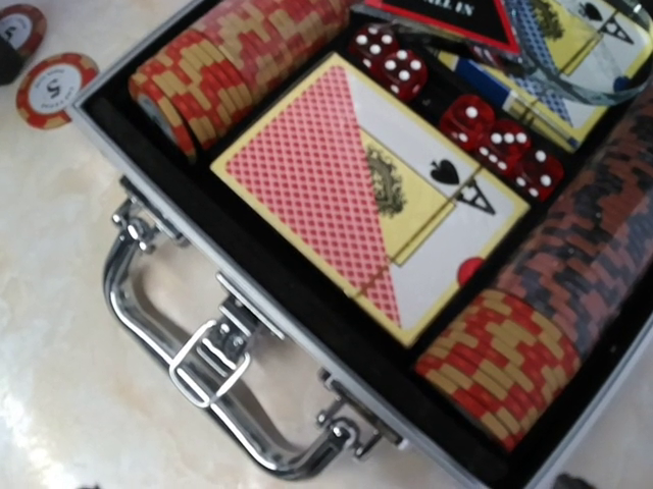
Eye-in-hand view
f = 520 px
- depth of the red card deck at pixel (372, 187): 171 millimetres
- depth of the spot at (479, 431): 143 millimetres
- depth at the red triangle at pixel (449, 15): 180 millimetres
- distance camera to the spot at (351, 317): 161 millimetres
